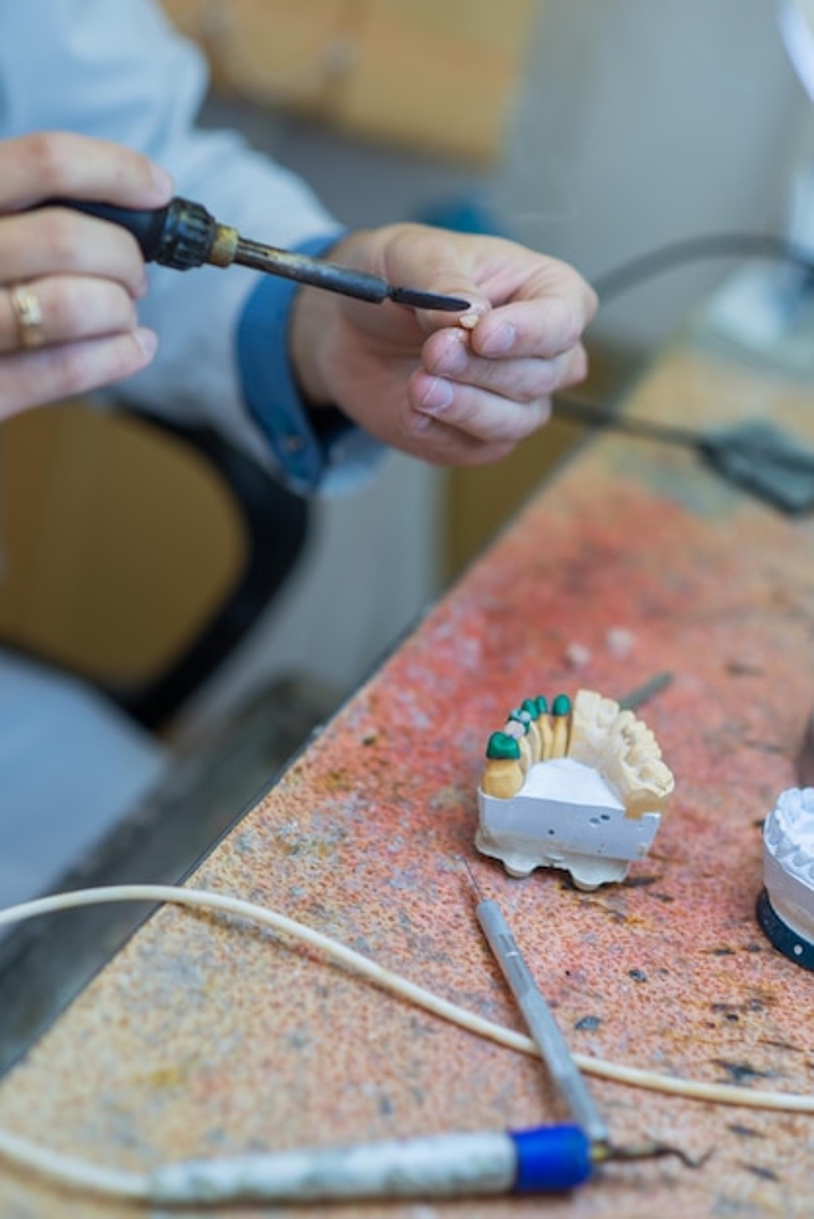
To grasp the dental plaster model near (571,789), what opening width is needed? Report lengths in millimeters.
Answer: The dental plaster model near (571,789) is approximately 65 mm in width.
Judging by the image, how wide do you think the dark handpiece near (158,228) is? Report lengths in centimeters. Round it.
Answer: The breadth of the dark handpiece near (158,228) is about 2 cm.
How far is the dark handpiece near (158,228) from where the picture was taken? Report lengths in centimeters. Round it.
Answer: The depth of the dark handpiece near (158,228) is 67 cm.
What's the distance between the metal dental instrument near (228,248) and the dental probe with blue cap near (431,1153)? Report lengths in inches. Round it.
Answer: Taking depth into account, the metal dental instrument near (228,248) and the dental probe with blue cap near (431,1153) are 12 in apart.
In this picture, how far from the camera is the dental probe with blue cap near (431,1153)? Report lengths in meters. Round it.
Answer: In camera coordinates, the dental probe with blue cap near (431,1153) has a depth of 0.53 m.
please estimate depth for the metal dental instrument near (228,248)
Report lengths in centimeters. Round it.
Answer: The depth of the metal dental instrument near (228,248) is 67 cm.
